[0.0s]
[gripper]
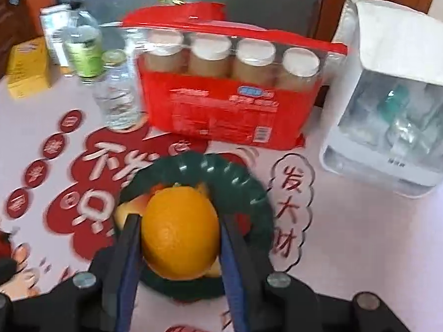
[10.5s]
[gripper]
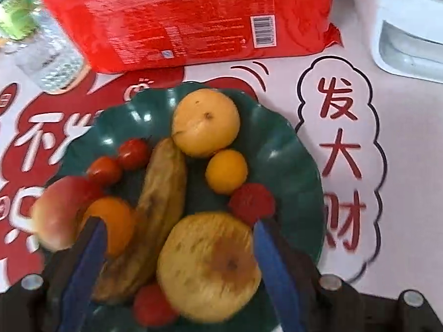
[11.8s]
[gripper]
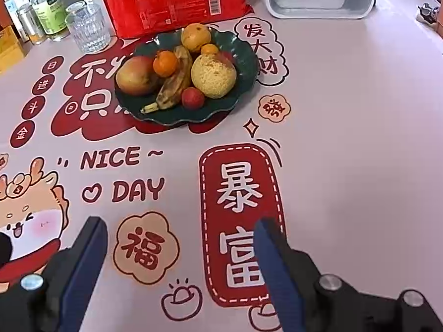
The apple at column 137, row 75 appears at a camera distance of 0.45 meters.
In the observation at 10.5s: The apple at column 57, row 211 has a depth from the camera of 0.21 meters.
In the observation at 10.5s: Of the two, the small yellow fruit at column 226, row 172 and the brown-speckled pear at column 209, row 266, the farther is the small yellow fruit.
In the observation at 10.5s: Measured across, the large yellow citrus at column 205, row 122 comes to 0.06 meters.
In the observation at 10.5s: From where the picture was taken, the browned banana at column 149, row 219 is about 0.21 meters away.
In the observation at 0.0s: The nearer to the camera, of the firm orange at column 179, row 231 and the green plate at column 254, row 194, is the firm orange.
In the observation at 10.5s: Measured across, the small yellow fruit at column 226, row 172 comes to 0.04 meters.
